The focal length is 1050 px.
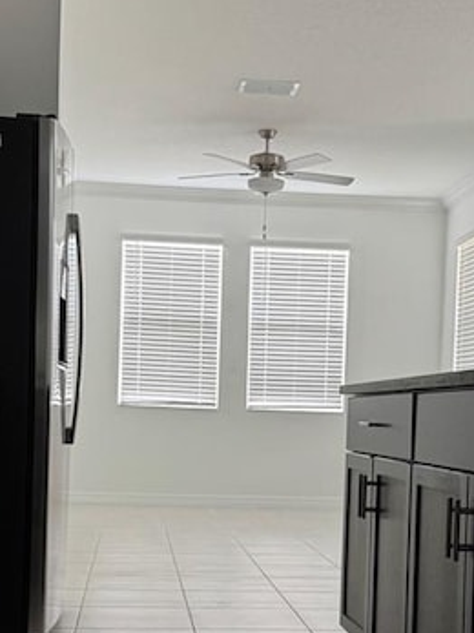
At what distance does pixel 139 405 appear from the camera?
29.3ft

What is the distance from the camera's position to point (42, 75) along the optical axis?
4122mm

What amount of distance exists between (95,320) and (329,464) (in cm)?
236

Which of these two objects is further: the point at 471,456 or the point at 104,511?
the point at 104,511

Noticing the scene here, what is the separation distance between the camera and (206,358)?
9.07 m

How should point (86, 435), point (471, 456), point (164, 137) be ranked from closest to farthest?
point (471, 456) < point (164, 137) < point (86, 435)

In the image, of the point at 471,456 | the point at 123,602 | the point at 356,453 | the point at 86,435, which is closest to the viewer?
the point at 471,456

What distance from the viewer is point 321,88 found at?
6353 millimetres

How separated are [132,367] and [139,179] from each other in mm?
1573

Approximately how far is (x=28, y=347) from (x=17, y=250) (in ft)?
1.04

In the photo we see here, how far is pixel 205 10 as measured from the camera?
5176mm

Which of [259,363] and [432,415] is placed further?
[259,363]

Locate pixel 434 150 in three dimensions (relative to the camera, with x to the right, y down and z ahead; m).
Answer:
(1.42, -1.17, 7.68)

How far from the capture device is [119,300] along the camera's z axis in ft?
29.5

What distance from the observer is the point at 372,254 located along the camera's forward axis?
365 inches

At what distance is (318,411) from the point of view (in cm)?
908

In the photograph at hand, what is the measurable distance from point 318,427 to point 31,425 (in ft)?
19.1

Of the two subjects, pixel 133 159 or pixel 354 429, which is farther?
pixel 133 159

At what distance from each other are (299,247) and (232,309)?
2.59 feet

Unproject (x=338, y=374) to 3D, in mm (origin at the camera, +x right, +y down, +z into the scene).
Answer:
(886, 520, 9188)

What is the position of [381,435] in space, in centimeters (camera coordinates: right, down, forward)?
(42, 35, 306)

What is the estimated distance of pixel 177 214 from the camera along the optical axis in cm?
916

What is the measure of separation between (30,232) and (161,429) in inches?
220
